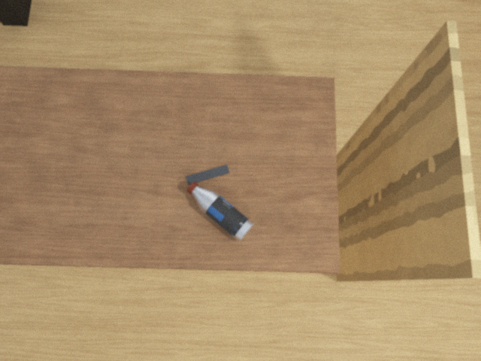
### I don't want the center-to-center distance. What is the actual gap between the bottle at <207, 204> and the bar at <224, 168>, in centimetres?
1.4

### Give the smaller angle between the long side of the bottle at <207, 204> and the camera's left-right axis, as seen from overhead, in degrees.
39

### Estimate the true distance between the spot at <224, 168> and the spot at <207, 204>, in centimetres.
11.8

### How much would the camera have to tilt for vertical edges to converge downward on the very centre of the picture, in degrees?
14

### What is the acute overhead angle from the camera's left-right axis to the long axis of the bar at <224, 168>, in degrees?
17

